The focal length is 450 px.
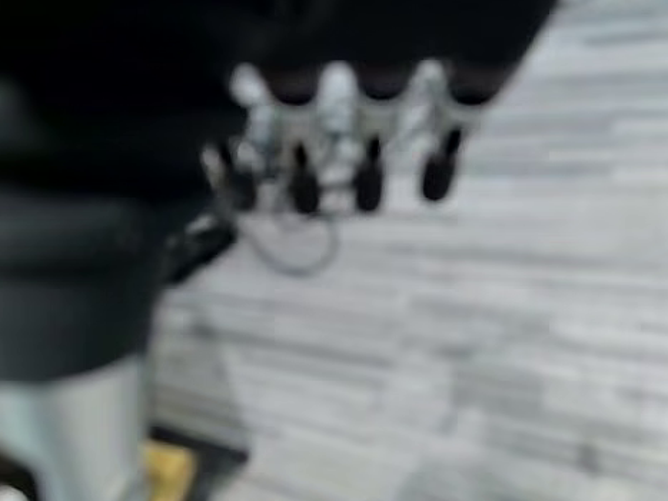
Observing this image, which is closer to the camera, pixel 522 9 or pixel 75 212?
pixel 522 9

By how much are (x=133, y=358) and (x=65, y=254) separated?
54 millimetres

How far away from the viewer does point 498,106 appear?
2.272ft

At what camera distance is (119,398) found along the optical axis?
18.1cm

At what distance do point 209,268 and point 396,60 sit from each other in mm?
678

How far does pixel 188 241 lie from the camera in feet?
2.240

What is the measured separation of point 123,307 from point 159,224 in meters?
0.032

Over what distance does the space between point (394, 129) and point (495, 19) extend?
5.0 centimetres

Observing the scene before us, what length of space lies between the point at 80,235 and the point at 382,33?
0.080 metres

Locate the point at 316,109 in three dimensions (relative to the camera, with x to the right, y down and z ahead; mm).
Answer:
(-4, -31, 101)

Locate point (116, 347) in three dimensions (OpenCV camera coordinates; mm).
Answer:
(-67, 30, 138)

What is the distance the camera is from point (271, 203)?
0.744m

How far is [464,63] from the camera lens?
0.230ft

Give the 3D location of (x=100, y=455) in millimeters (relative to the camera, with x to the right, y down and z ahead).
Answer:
(-109, 96, 206)

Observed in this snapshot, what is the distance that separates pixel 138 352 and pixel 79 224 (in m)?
0.061

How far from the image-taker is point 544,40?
2.373 feet

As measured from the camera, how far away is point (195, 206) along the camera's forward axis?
0.304 feet

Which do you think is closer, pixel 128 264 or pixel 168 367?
pixel 128 264

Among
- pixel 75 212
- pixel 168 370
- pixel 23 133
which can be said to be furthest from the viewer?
pixel 168 370

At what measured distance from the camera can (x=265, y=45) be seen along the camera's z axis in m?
0.059

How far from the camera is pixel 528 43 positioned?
7.0 centimetres

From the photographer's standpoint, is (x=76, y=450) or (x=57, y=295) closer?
(x=57, y=295)

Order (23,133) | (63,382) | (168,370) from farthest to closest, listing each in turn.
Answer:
(168,370), (63,382), (23,133)
